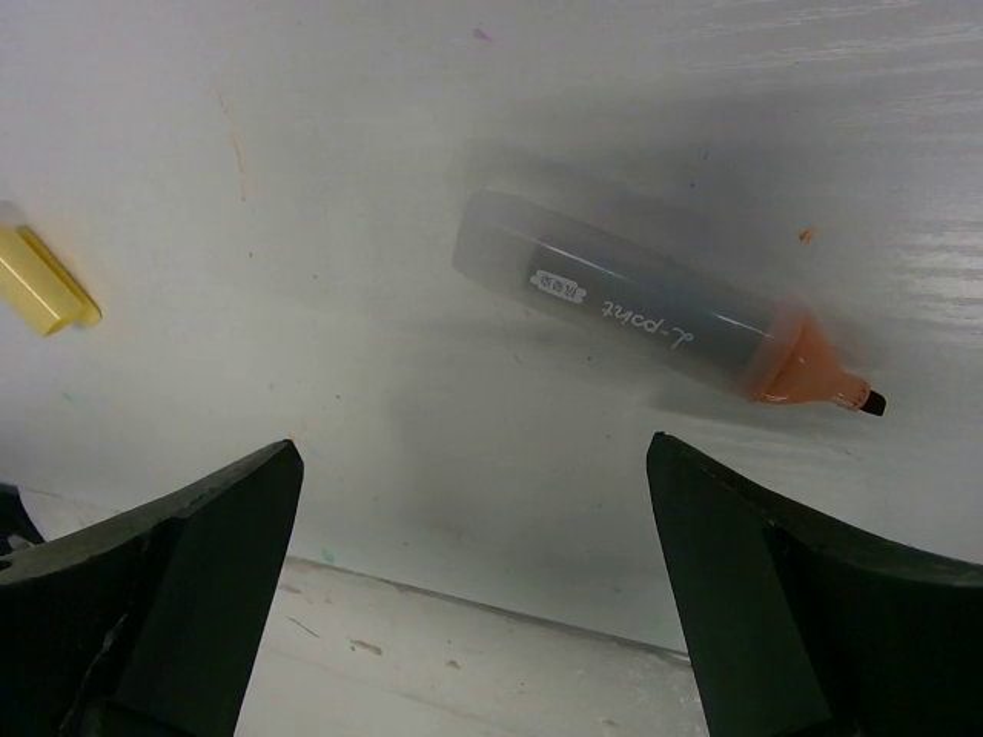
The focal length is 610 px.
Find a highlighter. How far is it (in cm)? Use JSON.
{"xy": [759, 346], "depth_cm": 14.3}
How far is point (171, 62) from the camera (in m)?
0.164
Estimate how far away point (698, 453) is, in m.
0.127
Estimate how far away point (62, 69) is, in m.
0.180
